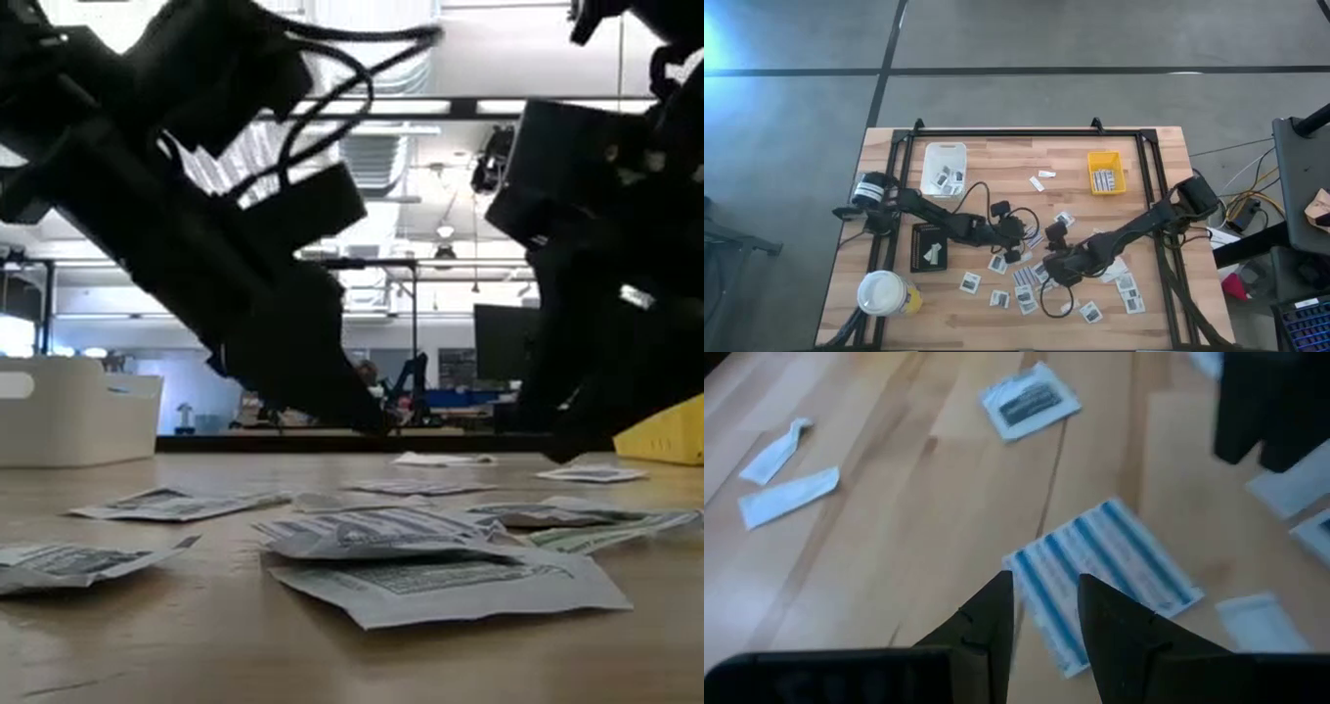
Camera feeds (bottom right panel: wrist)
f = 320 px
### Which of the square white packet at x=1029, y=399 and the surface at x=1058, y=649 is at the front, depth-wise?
the surface at x=1058, y=649

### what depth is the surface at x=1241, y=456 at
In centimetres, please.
11.3 centimetres

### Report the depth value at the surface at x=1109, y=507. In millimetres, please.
153 millimetres

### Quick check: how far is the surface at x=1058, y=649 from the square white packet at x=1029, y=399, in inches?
5.9 inches

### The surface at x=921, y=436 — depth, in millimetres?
203 millimetres

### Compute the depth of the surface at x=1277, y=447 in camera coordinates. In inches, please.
4.9 inches

